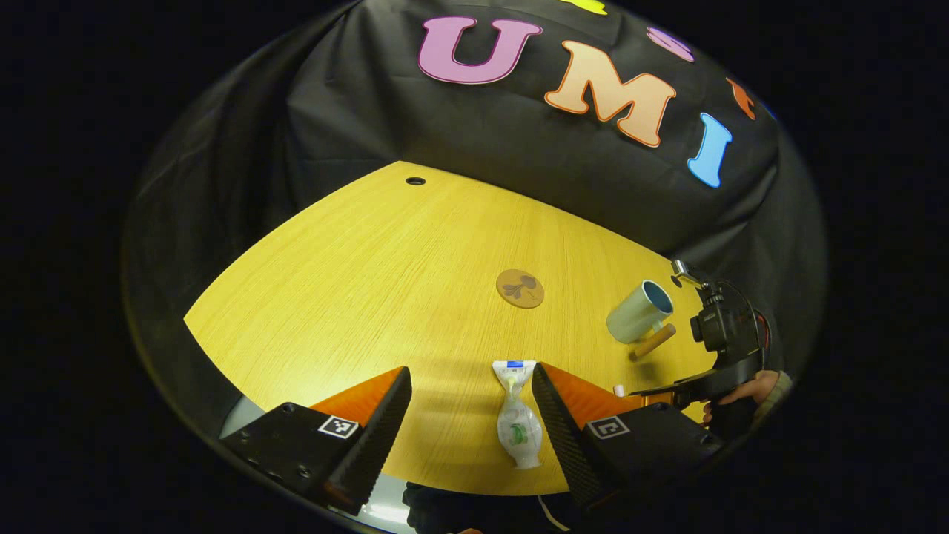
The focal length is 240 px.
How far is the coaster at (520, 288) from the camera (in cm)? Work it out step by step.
Real span ≈ 9.1 cm
Opposite edges: (497, 277), (543, 300)
Span in pixels = √((543 − 497)² + (300 − 277)²) = 51 px
Depth = focal length × real span ÷ span in pixels = 240 × 9.1 ÷ 51 = 42.8 cm
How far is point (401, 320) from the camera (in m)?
0.302
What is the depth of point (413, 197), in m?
0.538
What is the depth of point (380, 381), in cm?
11.1
